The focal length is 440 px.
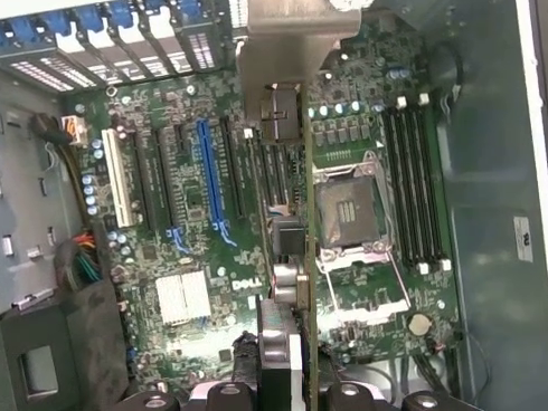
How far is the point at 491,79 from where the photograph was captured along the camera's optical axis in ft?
0.985

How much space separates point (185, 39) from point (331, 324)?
268 millimetres

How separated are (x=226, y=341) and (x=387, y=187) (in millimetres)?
202

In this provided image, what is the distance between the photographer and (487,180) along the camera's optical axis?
331 mm

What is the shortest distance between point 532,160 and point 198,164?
0.256 metres

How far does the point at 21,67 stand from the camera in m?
0.302

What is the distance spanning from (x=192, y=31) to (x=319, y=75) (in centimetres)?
13.8

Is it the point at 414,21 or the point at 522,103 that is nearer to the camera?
the point at 522,103

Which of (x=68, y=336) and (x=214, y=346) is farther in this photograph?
(x=214, y=346)

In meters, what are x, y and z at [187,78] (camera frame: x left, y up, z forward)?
(0.077, 0.113, 0.393)

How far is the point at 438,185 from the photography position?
40.3cm

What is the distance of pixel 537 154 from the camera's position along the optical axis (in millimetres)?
257

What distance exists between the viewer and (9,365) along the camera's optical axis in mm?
248

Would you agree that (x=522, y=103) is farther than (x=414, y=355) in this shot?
No

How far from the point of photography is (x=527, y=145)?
265mm

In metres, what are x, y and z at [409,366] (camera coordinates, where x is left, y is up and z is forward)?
(-0.132, -0.157, 0.424)

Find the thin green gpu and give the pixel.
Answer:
[285, 285]

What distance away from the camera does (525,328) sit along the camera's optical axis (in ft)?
0.983
